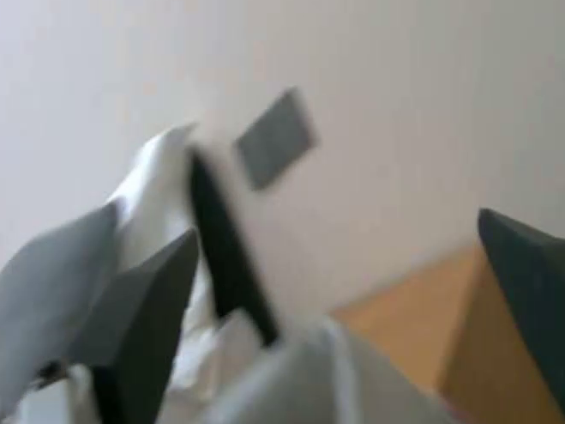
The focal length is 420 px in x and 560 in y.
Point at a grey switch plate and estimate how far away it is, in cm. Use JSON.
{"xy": [278, 139], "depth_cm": 82.9}
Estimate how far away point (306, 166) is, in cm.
81.7
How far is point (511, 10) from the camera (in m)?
0.590
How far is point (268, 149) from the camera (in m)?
0.846
